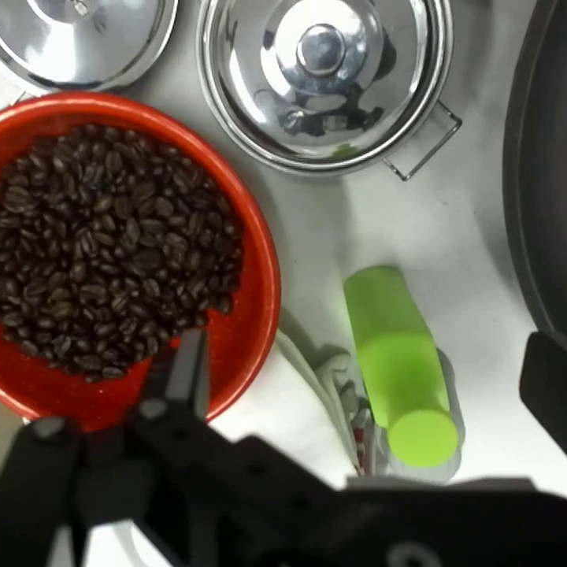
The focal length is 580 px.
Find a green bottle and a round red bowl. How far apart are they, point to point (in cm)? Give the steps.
Green bottle: pixel (395, 345), depth ~ 20.4 cm
Round red bowl: pixel (38, 390), depth ~ 29.2 cm
Gap across the image ~ 16.2 cm
Depth gap = 29.2 - 20.4 = 8.8 cm
Distance = sqrt(gap across the image**2 + depth gap**2) = sqrt(16.2**2 + 8.8**2) = 18.4 cm
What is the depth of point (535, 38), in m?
0.194
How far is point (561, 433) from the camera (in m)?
0.142
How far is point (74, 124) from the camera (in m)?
0.257
